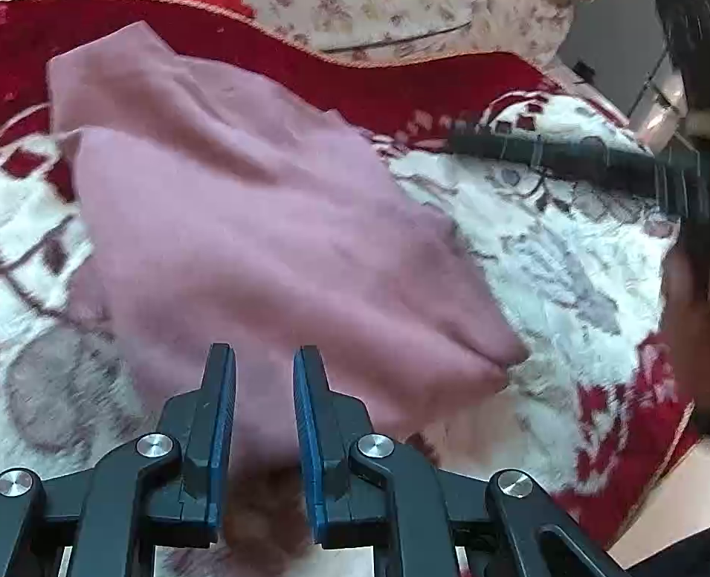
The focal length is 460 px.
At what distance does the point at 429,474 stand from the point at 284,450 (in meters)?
0.075

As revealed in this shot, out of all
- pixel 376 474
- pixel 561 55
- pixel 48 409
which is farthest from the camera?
pixel 561 55

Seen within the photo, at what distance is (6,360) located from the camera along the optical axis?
0.134 m

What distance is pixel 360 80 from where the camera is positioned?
1.597 ft

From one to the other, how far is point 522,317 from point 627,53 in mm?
981

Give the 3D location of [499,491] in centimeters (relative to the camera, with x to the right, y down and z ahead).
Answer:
(2.9, 3.8, 7.8)

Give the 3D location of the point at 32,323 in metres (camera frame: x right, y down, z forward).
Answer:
(-0.127, 0.016, 0.150)

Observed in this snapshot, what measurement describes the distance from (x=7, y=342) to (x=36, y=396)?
0.027 metres

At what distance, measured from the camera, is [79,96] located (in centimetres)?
20.8

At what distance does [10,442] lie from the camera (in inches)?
4.66

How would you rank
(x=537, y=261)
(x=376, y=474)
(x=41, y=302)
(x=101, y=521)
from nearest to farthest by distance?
(x=101, y=521), (x=376, y=474), (x=41, y=302), (x=537, y=261)

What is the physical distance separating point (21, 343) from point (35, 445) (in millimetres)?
43

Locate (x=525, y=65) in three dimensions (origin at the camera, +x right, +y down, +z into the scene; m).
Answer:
(0.279, -0.332, 0.617)

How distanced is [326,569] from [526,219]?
393mm

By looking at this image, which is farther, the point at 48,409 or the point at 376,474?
the point at 48,409

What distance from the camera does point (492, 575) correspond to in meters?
0.070

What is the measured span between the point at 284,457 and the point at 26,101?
0.247 metres

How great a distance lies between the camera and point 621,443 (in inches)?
11.33

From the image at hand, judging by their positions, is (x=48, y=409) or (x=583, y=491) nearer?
(x=48, y=409)

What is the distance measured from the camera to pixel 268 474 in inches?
6.31

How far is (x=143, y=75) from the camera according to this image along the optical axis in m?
0.237

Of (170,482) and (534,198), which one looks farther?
(534,198)

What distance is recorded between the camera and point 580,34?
0.832m
